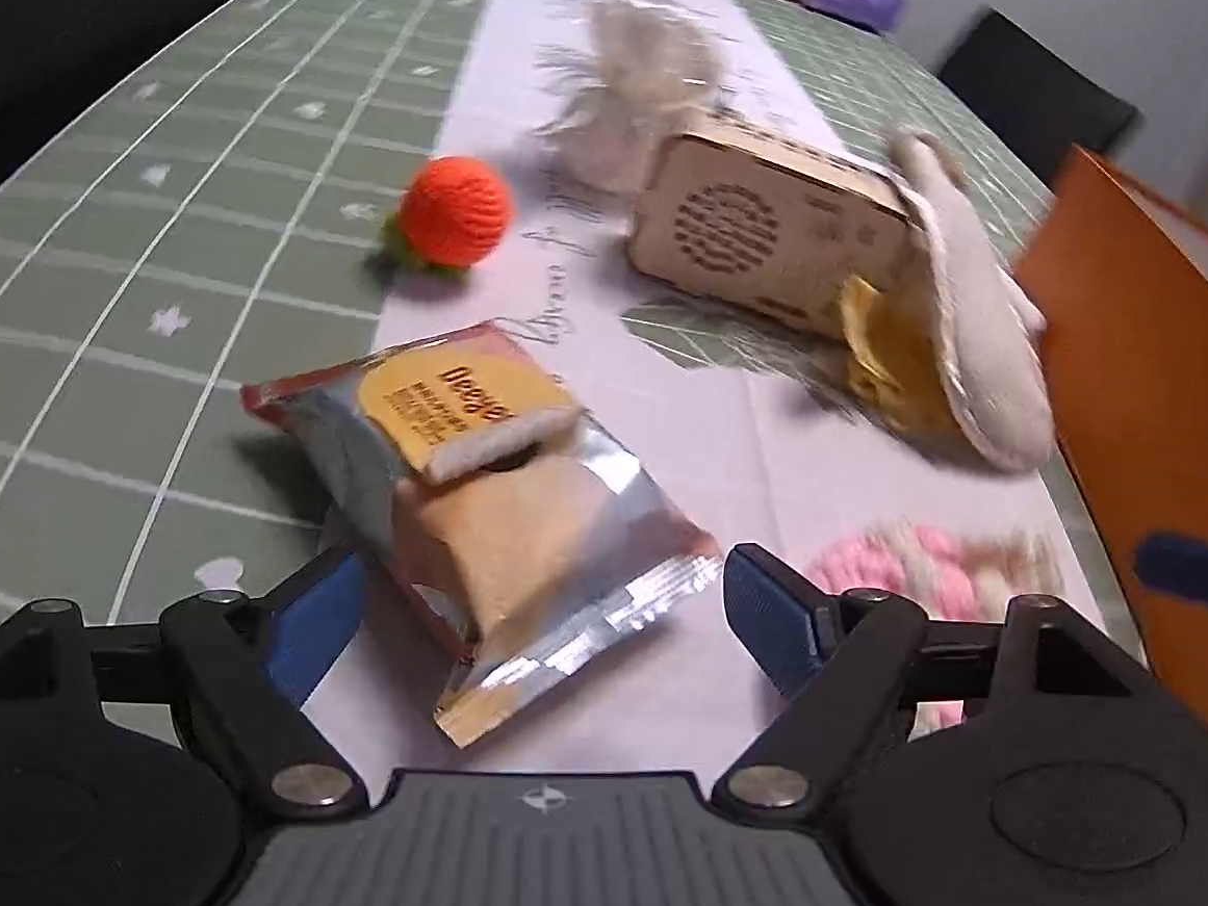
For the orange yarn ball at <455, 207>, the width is 40mm.
